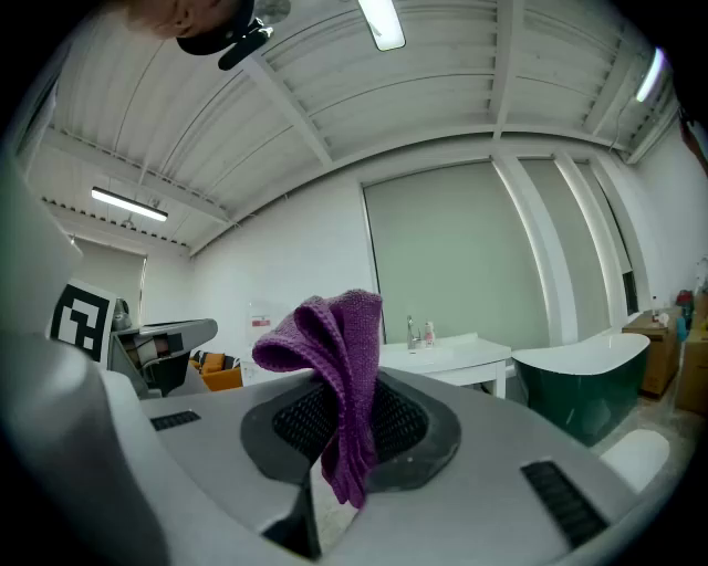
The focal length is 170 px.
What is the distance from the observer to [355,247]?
1552 mm

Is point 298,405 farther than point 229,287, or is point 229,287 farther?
point 229,287

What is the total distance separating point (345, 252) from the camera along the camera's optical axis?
5.172 feet

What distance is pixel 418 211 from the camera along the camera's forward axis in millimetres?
1554

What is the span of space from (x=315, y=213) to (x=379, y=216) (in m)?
0.720

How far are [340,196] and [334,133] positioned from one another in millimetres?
690

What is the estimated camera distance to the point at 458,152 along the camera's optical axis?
54.12 inches

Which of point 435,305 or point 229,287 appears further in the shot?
point 229,287

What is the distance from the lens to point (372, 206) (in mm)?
1735

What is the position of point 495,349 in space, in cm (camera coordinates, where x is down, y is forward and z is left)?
(34.7, 70.4, -72.7)

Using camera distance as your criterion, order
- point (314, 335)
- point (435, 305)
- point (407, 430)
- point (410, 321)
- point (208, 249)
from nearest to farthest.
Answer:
point (407, 430), point (314, 335), point (410, 321), point (435, 305), point (208, 249)

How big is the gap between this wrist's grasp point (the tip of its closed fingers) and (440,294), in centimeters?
147.2

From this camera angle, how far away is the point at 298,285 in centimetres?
169.8

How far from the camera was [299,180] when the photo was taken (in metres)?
1.773

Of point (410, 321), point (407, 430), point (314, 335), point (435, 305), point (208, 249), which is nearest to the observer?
point (407, 430)

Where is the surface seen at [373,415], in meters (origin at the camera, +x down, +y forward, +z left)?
(0.075, 0.082, -0.009)

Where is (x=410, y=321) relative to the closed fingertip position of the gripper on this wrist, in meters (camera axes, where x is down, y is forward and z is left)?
(0.219, 1.084, -0.403)

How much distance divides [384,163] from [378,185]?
0.840 ft

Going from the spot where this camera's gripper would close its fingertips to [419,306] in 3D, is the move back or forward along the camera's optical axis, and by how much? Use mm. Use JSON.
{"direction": "forward", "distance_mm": 1317}

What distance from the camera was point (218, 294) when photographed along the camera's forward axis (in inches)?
88.69

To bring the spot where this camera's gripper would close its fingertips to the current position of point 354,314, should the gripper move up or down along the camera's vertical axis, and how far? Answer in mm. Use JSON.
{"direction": "up", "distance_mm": 37}

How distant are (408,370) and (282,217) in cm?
215.0

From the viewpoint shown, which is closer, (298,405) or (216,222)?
(298,405)

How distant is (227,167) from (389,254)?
220.5cm

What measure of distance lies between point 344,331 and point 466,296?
154.3cm

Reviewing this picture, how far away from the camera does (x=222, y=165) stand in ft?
4.688

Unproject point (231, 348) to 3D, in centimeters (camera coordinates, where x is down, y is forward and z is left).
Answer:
(91.3, 196.0, 177.8)
